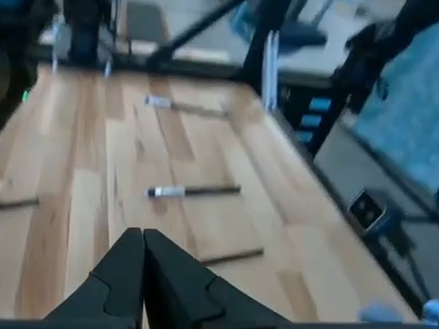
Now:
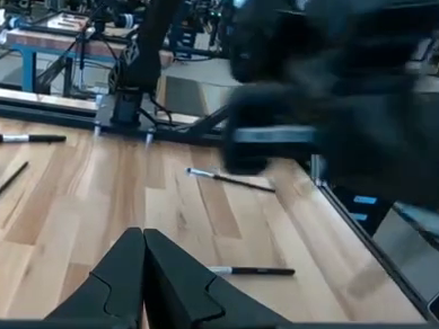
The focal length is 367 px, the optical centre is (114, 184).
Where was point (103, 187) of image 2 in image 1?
[64, 121]
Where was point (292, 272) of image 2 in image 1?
[239, 189]
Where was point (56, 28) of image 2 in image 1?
out of view
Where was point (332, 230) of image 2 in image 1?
[277, 150]
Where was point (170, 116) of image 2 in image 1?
[130, 46]
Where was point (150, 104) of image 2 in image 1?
[107, 34]
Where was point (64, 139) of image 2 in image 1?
hidden
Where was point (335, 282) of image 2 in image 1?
[276, 196]
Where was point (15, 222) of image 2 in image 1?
out of view
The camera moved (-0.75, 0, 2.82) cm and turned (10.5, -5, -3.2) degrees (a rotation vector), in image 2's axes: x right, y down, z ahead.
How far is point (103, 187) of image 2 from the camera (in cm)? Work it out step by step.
Same point in image 1: (64, 121)
Lens distortion: small
With the camera's turn undone = (64, 121) rotated by (-10.5, 5, 3.2) degrees = (99, 187)
Parallax in x = 99 − 103 = -4 px, too small to triangulate
Estimated depth ≈ 56.8 cm
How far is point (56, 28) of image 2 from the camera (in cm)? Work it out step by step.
Same point in image 1: out of view, so can't triangulate
Estimated depth ≈ 190.4 cm
